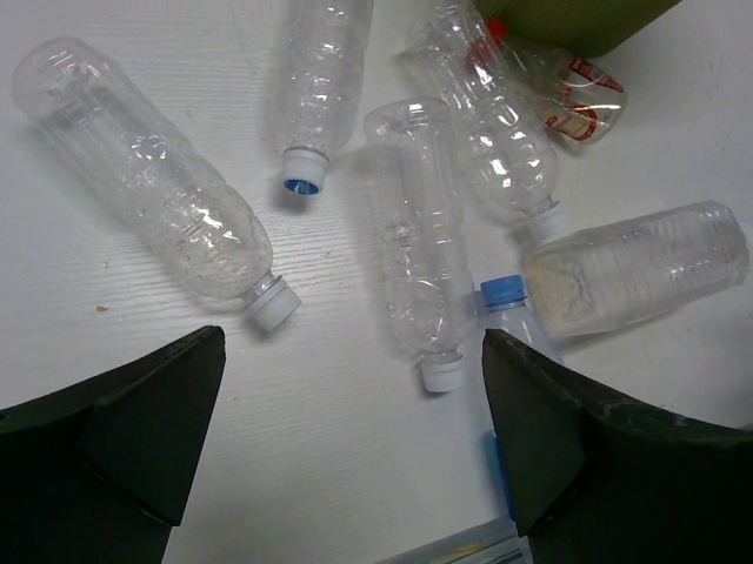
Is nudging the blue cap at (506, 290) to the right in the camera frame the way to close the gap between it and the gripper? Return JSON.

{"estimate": "no"}

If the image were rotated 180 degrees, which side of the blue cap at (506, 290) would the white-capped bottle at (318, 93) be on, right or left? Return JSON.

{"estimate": "right"}

